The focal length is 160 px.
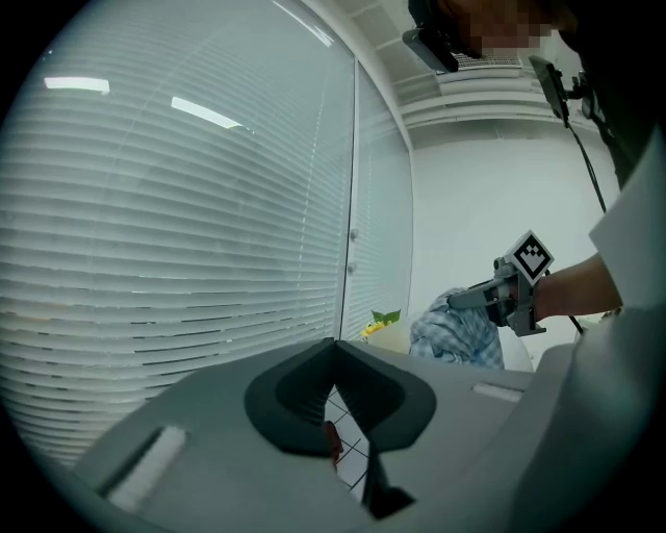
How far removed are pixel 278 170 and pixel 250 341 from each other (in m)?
0.36

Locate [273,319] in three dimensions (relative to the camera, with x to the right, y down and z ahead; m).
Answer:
(-0.126, 0.116, 0.311)

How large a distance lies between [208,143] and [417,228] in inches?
65.91

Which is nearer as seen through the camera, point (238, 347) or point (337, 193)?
point (238, 347)

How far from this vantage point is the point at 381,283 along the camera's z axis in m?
0.76

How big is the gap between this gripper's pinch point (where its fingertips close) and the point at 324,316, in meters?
0.35

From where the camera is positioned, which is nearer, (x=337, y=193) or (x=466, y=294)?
(x=466, y=294)

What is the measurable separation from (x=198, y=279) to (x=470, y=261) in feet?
5.95

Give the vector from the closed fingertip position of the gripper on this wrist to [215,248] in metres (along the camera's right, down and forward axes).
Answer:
(-0.197, -0.080, 0.110)

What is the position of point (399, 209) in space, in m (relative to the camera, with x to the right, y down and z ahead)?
(0.461, -0.380, 1.007)

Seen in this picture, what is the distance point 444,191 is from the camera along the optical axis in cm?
137.4

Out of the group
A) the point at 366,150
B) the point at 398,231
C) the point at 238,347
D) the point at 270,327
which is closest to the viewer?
the point at 238,347

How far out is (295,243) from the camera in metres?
0.35

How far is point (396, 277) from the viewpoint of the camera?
3.236 ft

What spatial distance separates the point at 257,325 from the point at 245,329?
0.03 metres

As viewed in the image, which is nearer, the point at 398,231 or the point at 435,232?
the point at 398,231

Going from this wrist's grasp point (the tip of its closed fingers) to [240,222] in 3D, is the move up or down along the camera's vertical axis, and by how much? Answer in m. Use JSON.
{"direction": "up", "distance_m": 0.129}

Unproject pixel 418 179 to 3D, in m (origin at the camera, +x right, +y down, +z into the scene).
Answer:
(0.978, -0.965, 1.521)

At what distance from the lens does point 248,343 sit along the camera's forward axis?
0.868 feet

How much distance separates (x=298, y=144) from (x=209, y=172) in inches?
9.25

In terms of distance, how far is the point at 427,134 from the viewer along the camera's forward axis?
1.53 m

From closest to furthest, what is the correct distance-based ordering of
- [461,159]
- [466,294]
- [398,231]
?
[466,294] → [398,231] → [461,159]

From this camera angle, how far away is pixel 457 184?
4.291ft

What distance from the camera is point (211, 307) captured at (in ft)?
0.71

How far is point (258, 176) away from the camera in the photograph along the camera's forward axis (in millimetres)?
267

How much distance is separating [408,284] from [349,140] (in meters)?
1.23

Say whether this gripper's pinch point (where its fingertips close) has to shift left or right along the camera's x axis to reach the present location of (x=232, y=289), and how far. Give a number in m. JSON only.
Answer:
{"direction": "left", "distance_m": 0.182}
